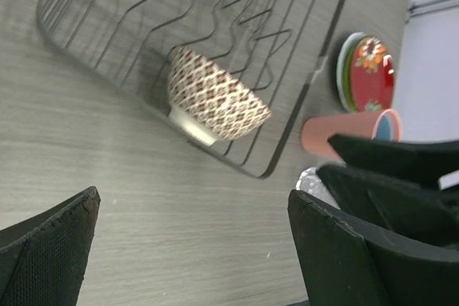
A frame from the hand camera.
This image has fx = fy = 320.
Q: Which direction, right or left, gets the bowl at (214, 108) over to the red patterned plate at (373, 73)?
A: right
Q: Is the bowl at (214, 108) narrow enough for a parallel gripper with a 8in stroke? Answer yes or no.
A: yes
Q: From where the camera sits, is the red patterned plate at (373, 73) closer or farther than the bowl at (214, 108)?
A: farther
